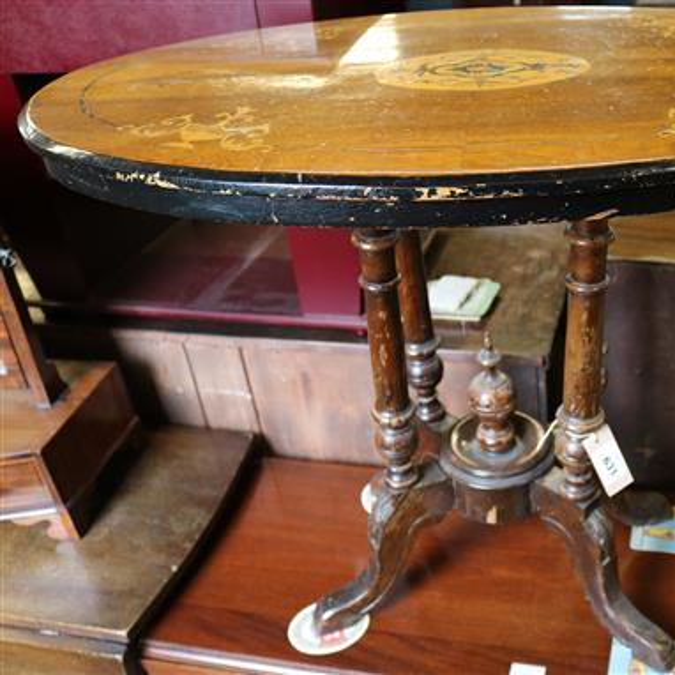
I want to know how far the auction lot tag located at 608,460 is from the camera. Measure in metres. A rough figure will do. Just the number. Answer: 1.40
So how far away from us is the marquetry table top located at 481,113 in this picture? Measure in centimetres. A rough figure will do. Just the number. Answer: 119
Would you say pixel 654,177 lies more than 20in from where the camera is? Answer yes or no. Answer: Yes
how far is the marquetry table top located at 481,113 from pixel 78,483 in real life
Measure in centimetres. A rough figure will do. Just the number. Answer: 81
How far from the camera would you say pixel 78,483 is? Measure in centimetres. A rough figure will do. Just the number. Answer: 169
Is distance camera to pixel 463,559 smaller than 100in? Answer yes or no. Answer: Yes
